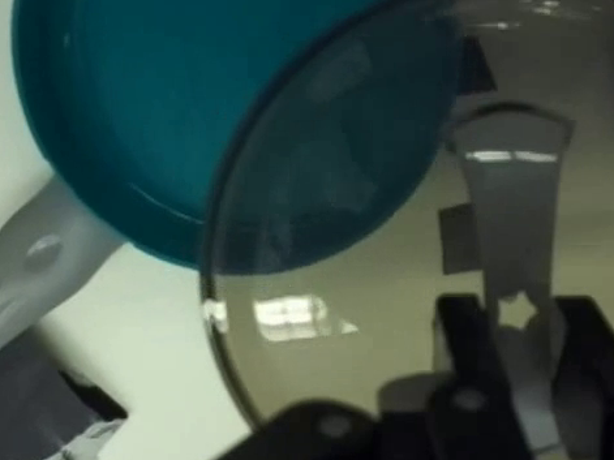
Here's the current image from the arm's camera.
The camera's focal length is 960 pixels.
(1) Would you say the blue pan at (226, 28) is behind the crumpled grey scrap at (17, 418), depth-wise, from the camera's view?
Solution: No.
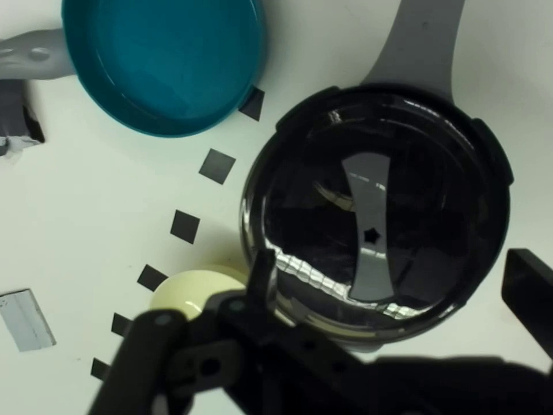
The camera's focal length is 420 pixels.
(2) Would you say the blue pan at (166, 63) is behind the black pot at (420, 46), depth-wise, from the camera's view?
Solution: Yes.
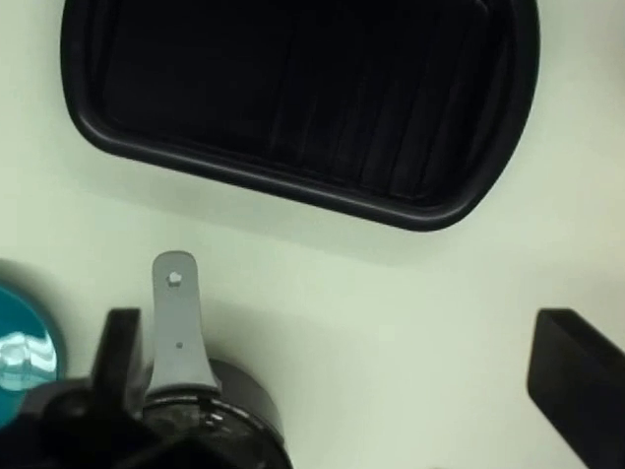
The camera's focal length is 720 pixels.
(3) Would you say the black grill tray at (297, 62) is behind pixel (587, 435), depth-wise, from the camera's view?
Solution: Yes.
